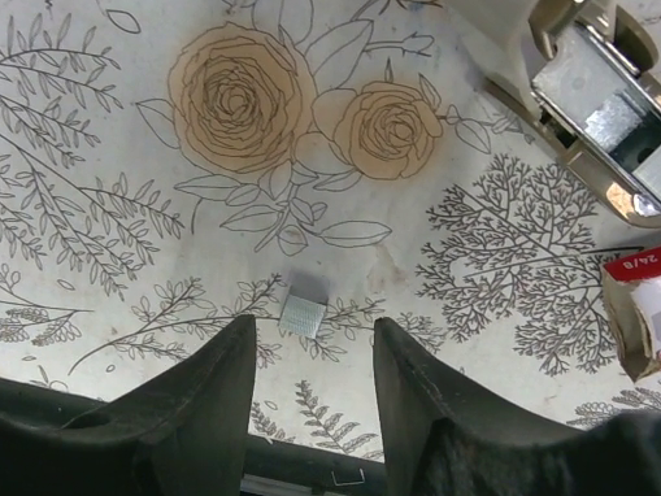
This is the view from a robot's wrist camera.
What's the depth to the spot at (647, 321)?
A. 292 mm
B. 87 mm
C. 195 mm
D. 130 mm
D. 130 mm
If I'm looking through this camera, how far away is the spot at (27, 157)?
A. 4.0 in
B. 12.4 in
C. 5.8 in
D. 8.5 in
C. 5.8 in
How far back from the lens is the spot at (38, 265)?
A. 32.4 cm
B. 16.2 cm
B. 16.2 cm
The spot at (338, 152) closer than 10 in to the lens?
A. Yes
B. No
A. Yes
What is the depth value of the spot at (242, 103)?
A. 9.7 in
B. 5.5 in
B. 5.5 in
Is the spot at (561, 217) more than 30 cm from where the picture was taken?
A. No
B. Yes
A. No
